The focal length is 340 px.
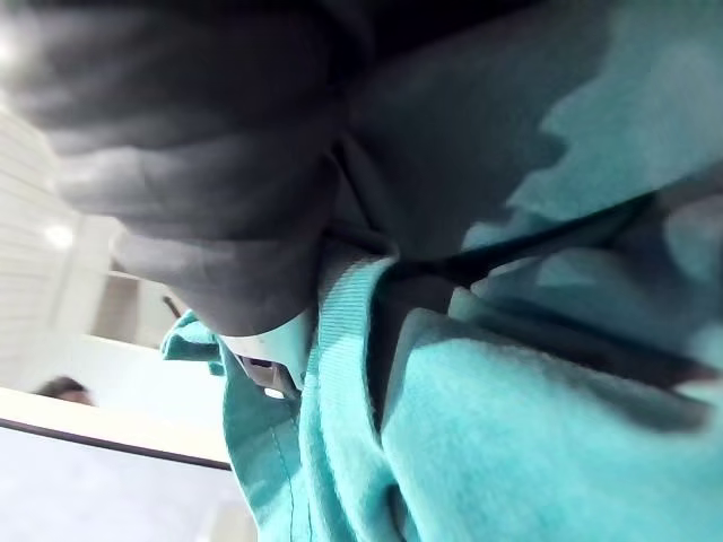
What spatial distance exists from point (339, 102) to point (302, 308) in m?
0.04

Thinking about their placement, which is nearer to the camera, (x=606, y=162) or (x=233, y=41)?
(x=233, y=41)

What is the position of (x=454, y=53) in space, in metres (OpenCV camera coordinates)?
(0.018, -0.041, 0.060)

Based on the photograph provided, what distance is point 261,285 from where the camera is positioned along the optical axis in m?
0.07

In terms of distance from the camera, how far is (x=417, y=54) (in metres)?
0.06

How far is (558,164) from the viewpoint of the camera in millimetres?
67

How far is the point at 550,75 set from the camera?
0.201 ft

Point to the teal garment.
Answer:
(510, 429)

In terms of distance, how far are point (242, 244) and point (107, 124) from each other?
0.02 m

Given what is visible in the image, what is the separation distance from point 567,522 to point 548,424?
0.01m

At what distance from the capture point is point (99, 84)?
39 millimetres

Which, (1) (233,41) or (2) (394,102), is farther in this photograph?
(2) (394,102)

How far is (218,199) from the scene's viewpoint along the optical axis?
51mm

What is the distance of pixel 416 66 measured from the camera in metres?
0.06

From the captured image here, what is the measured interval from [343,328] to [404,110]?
4.5 cm

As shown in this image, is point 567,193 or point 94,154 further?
point 567,193

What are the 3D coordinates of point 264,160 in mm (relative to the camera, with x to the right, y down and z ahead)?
(-13, -18, 51)

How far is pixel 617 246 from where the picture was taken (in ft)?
0.21
